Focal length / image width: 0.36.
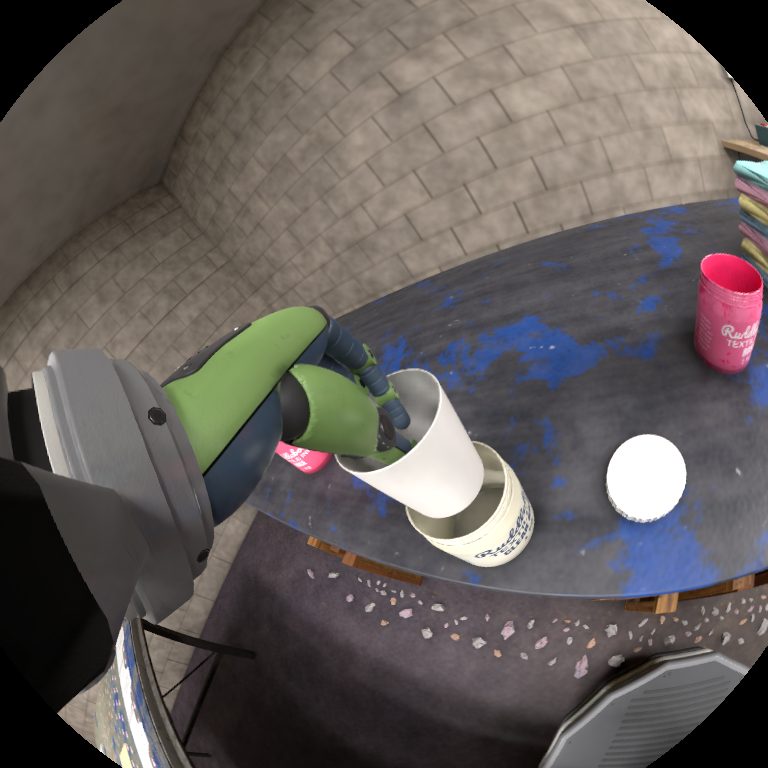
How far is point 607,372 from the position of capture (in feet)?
1.04

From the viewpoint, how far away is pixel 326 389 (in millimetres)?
86

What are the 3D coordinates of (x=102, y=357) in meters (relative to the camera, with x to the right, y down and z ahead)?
(-0.054, -0.005, 0.034)

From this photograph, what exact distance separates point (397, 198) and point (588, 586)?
1.74m

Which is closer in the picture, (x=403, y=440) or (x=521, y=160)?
(x=403, y=440)

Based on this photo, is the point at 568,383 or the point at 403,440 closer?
the point at 403,440

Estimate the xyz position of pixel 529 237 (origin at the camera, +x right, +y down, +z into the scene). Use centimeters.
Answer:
(80.8, -81.4, 126.3)

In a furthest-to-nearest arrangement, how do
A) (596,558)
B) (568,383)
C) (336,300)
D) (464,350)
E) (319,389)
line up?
(336,300), (464,350), (568,383), (596,558), (319,389)

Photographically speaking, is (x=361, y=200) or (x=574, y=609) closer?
(x=574, y=609)

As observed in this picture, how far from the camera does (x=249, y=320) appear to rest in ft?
7.51

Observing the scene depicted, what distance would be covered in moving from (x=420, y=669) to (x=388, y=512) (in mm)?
975

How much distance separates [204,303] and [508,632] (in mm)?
2823

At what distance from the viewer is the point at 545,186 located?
100.6 centimetres

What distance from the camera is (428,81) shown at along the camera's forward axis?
767mm

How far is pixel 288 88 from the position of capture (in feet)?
2.94

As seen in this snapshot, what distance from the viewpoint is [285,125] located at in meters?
1.11

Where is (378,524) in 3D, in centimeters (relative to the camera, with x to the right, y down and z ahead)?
(-0.8, 21.4, 39.0)

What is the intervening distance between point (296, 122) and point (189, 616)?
11.781 feet

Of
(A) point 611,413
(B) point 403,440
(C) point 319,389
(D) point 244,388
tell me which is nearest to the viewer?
(D) point 244,388

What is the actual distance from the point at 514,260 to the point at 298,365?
0.80 meters

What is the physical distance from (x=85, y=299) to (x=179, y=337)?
0.91 metres

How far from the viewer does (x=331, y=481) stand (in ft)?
1.72

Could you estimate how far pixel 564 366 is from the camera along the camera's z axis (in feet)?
1.23
